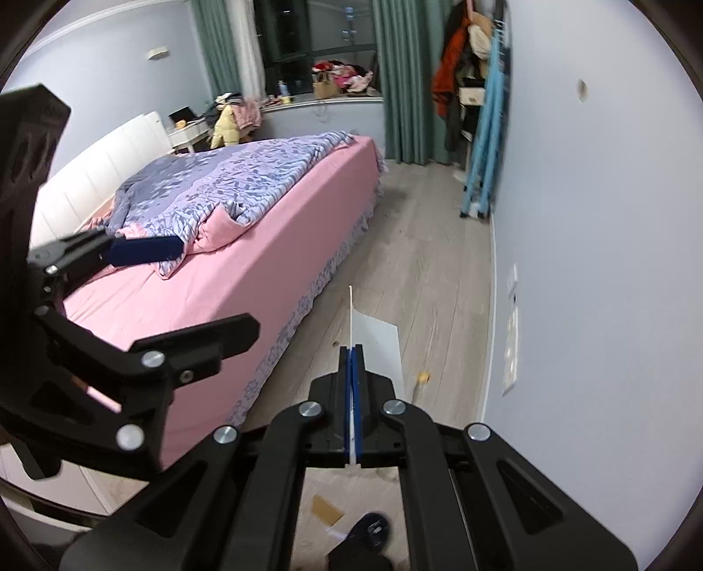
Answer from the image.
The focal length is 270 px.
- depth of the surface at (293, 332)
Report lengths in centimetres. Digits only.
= 107.6
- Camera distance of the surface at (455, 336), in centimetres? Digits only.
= 100.9
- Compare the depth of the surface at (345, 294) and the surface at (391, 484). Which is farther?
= surface at (345, 294)
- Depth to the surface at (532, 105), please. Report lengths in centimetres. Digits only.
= 58.2
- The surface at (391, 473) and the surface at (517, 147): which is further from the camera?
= surface at (517, 147)
